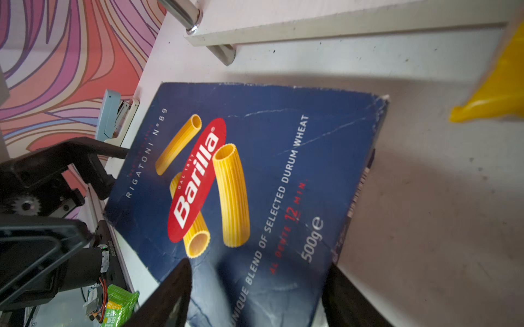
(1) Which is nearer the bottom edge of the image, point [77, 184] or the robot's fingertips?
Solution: The robot's fingertips.
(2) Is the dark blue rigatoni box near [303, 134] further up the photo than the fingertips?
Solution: Yes.
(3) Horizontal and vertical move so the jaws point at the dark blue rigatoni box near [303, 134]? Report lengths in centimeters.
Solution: Right by 2.9 centimetres, up by 5.6 centimetres.
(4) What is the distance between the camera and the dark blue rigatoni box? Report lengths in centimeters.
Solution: 9.9 centimetres.
